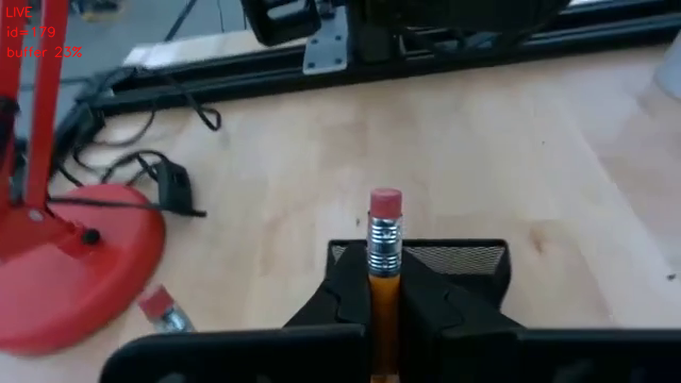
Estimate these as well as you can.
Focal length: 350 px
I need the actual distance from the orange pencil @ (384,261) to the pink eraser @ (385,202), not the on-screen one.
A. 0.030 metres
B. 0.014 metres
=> B. 0.014 metres
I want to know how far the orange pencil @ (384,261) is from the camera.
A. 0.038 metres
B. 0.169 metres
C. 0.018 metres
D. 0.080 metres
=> D. 0.080 metres
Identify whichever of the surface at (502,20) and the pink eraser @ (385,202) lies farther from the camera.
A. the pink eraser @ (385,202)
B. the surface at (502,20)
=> B. the surface at (502,20)
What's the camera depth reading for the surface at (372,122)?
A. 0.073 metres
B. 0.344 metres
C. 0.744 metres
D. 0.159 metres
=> B. 0.344 metres
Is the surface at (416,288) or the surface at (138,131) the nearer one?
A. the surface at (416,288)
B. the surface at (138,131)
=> A. the surface at (416,288)
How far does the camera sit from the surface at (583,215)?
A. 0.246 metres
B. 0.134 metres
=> A. 0.246 metres
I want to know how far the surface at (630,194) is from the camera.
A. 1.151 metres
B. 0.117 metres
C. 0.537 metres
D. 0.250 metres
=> D. 0.250 metres
